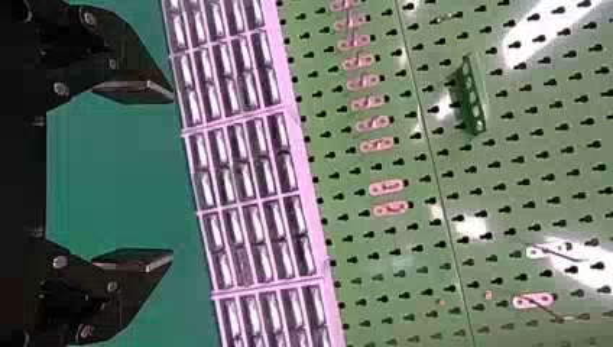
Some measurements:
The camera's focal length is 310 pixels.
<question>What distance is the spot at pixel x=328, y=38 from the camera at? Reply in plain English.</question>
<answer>The spot at pixel x=328, y=38 appears at a camera distance of 0.747 meters.</answer>
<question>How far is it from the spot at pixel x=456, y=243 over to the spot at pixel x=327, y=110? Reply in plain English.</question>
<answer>Going straight from the spot at pixel x=456, y=243 to the spot at pixel x=327, y=110 covers 0.420 meters.</answer>
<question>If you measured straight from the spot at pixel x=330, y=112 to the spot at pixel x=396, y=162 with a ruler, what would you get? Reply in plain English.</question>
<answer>Measured in 3D, the distance from the spot at pixel x=330, y=112 to the spot at pixel x=396, y=162 is 0.196 meters.</answer>
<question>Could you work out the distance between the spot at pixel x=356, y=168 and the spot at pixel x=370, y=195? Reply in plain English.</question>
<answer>A straight line from the spot at pixel x=356, y=168 to the spot at pixel x=370, y=195 would be 0.072 meters long.</answer>
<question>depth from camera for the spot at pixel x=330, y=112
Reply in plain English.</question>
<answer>The range from the camera to the spot at pixel x=330, y=112 is 0.742 meters.</answer>
